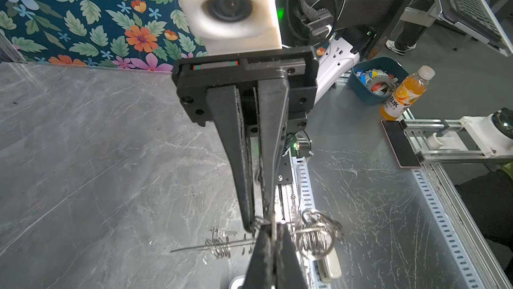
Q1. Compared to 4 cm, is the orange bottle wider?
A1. yes

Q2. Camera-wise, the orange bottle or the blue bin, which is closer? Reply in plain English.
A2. That would be the orange bottle.

